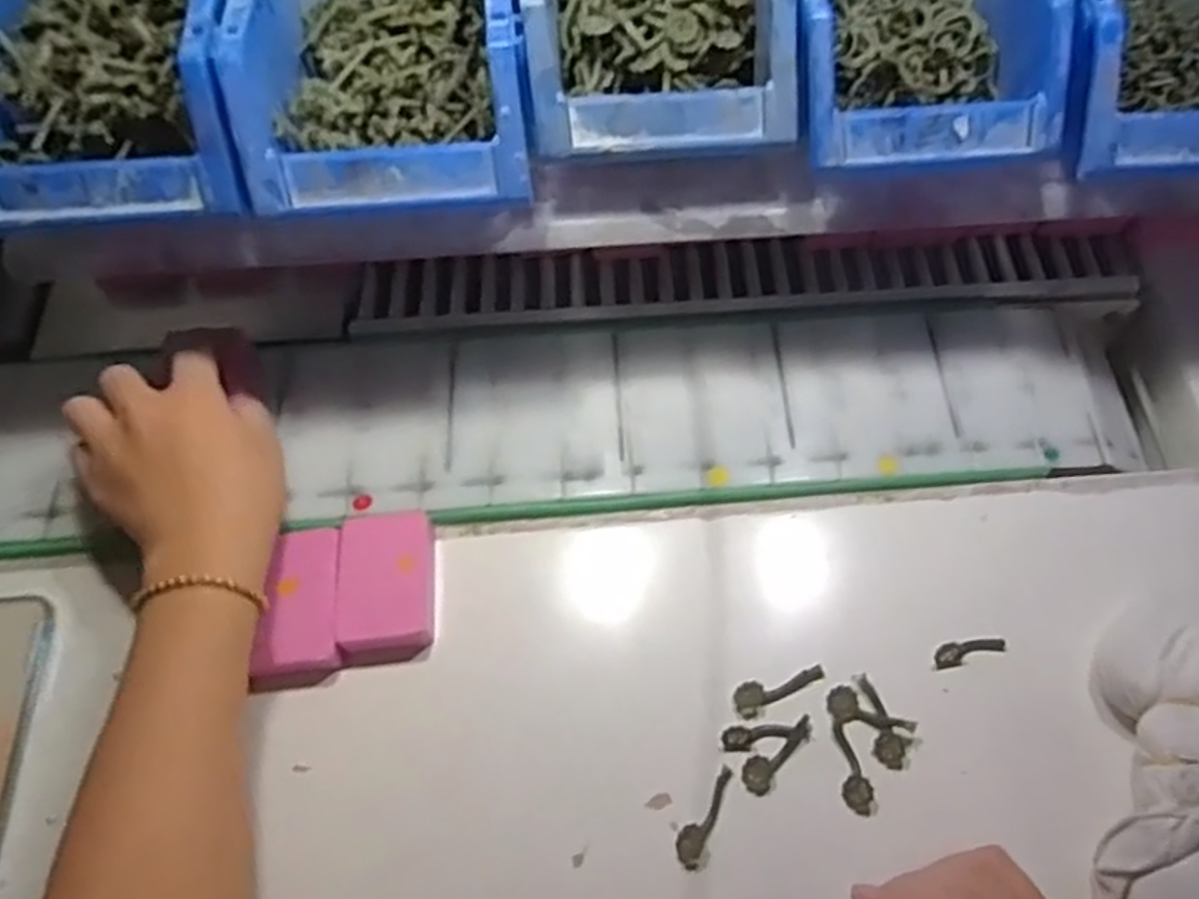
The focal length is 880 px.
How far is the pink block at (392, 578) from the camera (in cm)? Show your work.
Edges: (388, 513), (387, 662)
True size ≈ 7.6 cm
Size in the image = sqrt((388 - 387)^2 + (662 - 513)^2) = 149 px
Depth = focal length * true size / size in the image = 880 * 7.6 / 149 = 44.9 cm
